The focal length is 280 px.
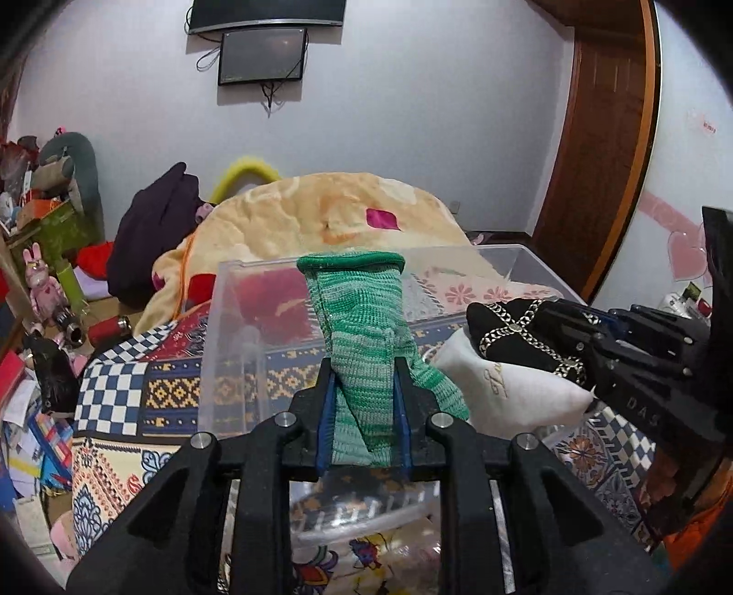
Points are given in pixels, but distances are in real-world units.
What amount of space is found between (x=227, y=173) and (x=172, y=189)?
68.2cm

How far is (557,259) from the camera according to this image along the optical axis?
1844 millimetres

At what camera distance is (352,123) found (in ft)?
4.126

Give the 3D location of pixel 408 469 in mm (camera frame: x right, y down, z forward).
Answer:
(11, 46, 64)

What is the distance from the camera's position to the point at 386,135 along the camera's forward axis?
1352 millimetres

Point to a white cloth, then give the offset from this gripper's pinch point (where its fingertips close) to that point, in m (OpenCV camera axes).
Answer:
(512, 389), offset (0.069, 0.010, -0.015)

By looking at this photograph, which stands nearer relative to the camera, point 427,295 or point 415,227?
point 427,295

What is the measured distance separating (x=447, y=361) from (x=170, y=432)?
193mm

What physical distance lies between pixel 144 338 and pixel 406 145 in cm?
154.6

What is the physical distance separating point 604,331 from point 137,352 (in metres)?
0.424

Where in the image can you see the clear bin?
[526, 261]

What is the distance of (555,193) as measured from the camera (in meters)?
1.749

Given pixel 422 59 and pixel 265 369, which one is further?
pixel 422 59

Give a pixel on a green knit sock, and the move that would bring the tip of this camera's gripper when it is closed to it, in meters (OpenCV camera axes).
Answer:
[362,330], offset (-0.002, -0.021, -0.019)

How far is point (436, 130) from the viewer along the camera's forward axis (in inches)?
55.25

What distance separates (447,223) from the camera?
2.502 ft

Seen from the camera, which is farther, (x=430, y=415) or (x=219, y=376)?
(x=219, y=376)

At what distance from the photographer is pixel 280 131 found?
1.172m

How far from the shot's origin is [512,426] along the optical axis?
0.111 meters

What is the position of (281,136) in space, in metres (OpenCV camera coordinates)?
(-0.425, -0.790, 1.192)
